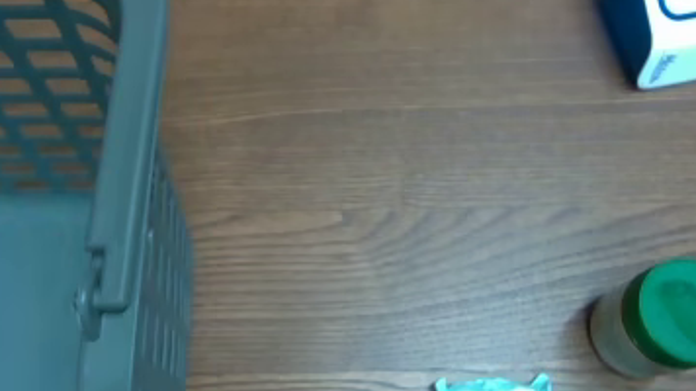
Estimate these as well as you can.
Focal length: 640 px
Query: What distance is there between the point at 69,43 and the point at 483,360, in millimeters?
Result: That's roughly 336 mm.
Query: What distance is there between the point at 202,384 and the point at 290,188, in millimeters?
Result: That's roughly 161 mm.
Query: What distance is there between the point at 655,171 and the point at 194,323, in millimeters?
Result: That's roughly 382 mm.
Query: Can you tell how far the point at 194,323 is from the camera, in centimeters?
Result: Somewhere near 46.4 cm.
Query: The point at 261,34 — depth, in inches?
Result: Roughly 21.9 in.
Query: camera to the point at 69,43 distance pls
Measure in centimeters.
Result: Estimated at 30.9 cm.
